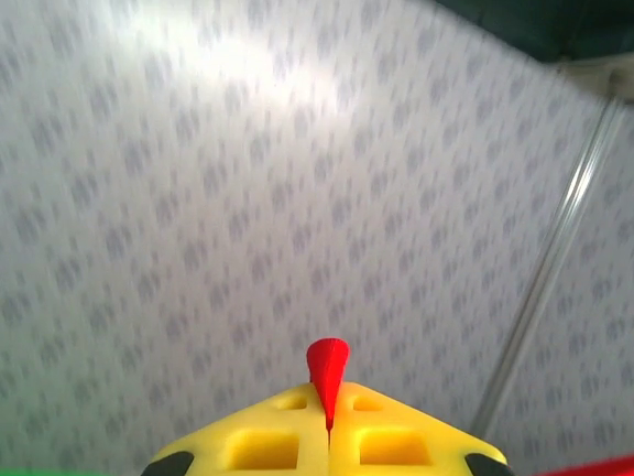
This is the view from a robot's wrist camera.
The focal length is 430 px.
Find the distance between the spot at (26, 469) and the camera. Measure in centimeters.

Its depth is about 69.7 centimeters.

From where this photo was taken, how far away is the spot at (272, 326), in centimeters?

Around 79.3 centimeters.

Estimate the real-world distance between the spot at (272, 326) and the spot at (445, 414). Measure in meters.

Looks like 0.531 meters.

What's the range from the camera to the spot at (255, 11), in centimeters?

That's 64.2 centimeters.

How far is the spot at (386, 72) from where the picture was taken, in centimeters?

Approximately 74.3 centimeters.

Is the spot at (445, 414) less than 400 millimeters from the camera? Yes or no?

no

